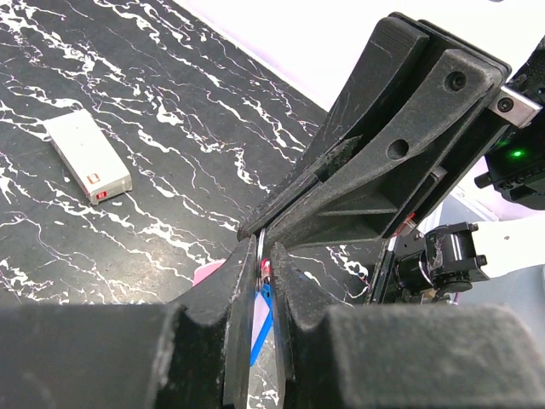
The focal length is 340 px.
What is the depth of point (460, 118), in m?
0.138
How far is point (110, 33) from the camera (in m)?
0.544
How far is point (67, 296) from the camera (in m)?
0.367
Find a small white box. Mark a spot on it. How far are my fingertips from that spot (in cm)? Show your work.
Where the fingertips would meet: pixel (262, 249), depth ≈ 14.9 cm
Small white box: pixel (100, 174), depth ≈ 40.4 cm
Ahead = object depth - fingertip depth = 40.4 - 14.9 = 25.5 cm
Right of the fingertips ≈ -19.9 cm
Down from the fingertips ≈ -5.8 cm
Total distance = √(ahead² + right² + down²) = √(25.5² + (-19.9)² + (-5.8)²) = 32.9 cm
